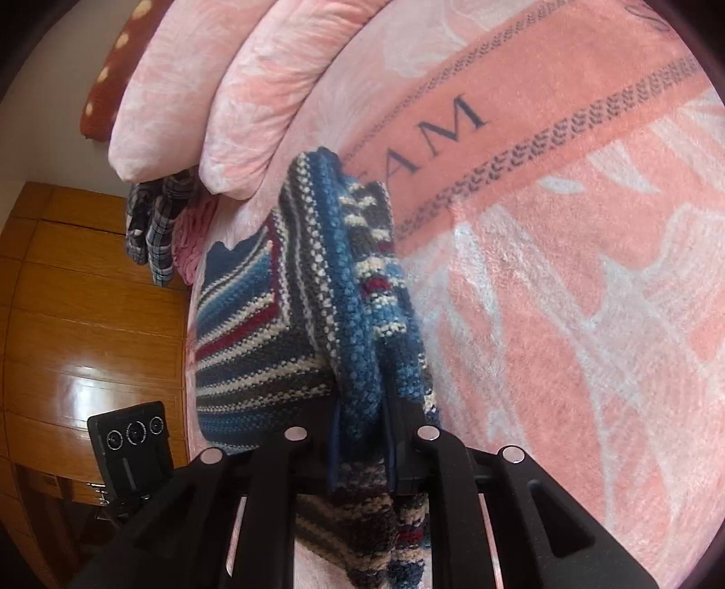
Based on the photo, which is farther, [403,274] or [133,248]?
[133,248]

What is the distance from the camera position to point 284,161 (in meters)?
0.357

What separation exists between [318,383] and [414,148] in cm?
14.8

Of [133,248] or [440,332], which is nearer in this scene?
[440,332]

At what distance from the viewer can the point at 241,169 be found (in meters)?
0.397

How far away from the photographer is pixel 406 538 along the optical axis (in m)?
0.082

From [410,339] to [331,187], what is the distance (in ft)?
0.286

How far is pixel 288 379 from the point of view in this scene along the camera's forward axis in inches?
5.09

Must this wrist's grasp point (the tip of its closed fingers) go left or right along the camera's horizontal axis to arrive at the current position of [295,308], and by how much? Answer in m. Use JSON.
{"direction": "left", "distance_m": 0.033}

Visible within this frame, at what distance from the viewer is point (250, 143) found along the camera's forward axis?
0.370m

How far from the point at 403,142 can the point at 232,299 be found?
16.6 centimetres

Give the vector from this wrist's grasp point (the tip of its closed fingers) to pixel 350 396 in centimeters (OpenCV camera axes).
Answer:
(-0.5, -0.6, -3.7)

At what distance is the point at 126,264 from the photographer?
5.229ft

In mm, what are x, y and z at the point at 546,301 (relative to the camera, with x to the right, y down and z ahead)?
(68, -3, 87)

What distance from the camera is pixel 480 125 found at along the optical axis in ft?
0.380

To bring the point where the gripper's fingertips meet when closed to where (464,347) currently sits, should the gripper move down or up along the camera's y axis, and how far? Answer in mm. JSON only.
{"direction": "up", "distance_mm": 20}

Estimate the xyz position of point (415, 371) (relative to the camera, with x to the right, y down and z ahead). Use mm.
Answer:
(19, 23, 99)

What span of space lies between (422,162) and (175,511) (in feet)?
0.622

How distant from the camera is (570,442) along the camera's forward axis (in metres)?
0.068

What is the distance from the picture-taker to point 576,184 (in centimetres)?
7.8

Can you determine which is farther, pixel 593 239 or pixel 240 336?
pixel 240 336

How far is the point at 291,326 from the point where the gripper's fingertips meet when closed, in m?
0.046

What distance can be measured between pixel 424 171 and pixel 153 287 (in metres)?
2.322

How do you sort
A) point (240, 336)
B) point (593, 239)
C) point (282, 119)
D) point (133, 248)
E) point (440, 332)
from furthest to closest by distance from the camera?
point (133, 248) > point (282, 119) > point (240, 336) > point (440, 332) > point (593, 239)

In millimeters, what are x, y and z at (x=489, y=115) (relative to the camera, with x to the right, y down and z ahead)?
(68, -105, 112)

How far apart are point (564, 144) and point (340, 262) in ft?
0.377

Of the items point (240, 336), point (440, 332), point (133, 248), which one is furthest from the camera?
point (133, 248)
